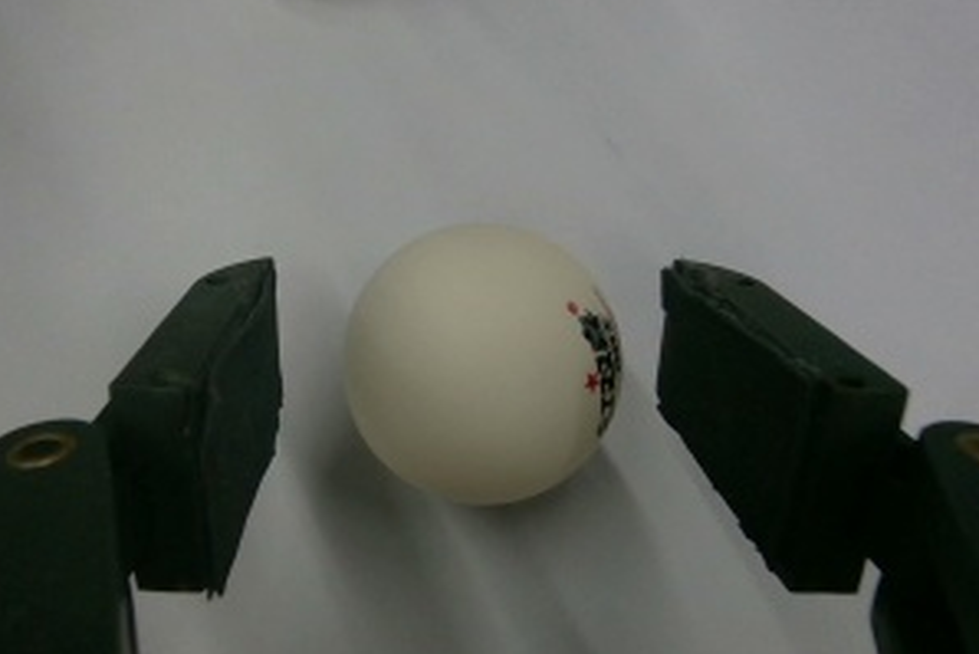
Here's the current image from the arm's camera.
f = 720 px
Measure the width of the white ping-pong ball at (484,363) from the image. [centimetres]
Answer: Looks like 3.6 centimetres.
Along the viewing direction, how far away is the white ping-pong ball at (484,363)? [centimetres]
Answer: Roughly 8.6 centimetres.
